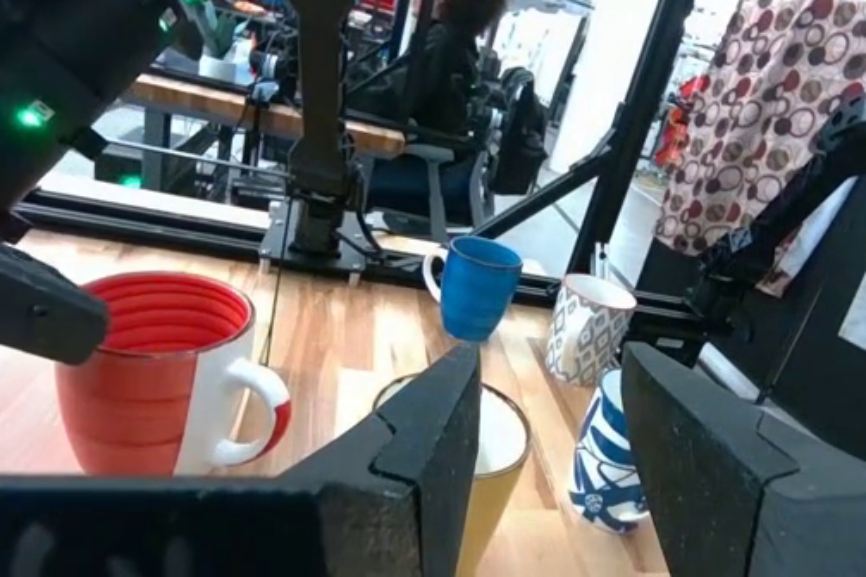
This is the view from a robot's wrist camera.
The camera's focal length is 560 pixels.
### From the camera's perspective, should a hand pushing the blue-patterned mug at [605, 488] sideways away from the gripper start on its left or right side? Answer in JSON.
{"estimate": "left"}

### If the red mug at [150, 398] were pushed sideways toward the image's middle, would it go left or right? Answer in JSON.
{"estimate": "right"}

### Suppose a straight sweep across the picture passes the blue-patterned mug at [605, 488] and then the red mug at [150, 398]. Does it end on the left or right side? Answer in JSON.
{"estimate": "left"}

